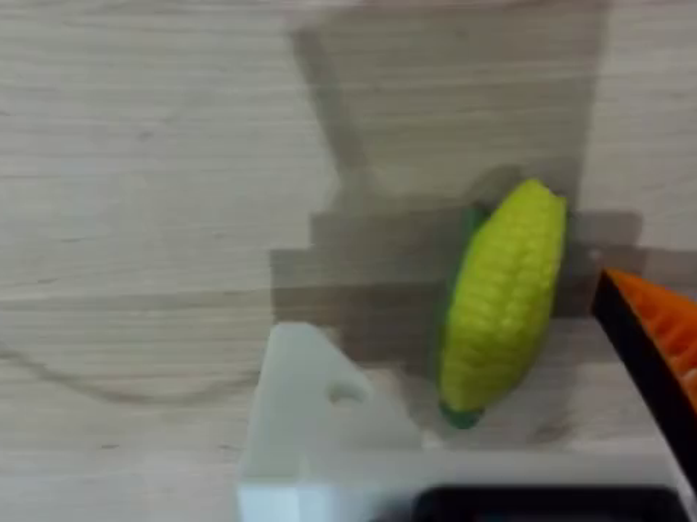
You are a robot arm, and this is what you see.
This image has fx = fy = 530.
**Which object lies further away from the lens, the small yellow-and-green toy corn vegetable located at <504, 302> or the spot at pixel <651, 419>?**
The spot at pixel <651, 419> sits farther back.

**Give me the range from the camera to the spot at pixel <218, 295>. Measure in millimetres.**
Estimated at 195 millimetres.

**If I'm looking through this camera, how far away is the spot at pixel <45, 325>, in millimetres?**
Somewhere near 202 millimetres.

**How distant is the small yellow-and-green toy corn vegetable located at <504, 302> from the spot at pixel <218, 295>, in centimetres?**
About 10.1 centimetres apart.

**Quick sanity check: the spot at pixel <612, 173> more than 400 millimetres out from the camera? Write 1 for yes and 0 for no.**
0

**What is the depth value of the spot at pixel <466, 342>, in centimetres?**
17.1 centimetres or so.

